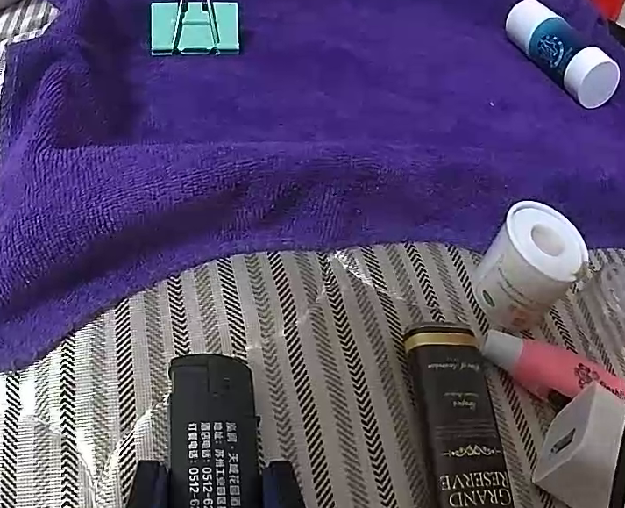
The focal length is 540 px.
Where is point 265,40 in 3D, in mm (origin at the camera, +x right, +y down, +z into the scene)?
(-20, -110, 260)

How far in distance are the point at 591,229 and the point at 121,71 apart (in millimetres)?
202

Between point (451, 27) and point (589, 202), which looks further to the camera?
point (451, 27)

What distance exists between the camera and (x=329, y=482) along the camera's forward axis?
12.4 centimetres

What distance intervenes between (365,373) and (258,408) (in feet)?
0.106

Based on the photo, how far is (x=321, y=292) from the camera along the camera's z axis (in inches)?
6.43

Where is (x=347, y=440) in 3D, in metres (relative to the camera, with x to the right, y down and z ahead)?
(0.010, 0.047, 0.133)

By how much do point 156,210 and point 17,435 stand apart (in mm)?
70

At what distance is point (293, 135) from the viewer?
0.206m

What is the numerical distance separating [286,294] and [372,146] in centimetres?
5.1

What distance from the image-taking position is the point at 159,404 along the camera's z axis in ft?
0.425

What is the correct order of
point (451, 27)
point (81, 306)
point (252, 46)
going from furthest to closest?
point (451, 27) > point (252, 46) > point (81, 306)

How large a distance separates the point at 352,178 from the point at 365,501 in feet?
0.284

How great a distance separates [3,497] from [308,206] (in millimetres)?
114

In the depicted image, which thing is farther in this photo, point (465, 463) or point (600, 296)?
point (600, 296)

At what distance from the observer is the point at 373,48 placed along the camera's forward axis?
0.274 metres

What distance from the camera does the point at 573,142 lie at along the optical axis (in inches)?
9.93

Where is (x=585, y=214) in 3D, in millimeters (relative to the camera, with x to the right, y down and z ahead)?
(102, -18, 182)

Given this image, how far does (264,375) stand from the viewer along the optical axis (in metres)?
0.141

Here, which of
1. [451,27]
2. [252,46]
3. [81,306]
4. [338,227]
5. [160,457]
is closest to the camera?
[160,457]

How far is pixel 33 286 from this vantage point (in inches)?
5.05

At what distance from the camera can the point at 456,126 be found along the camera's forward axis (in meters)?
0.235
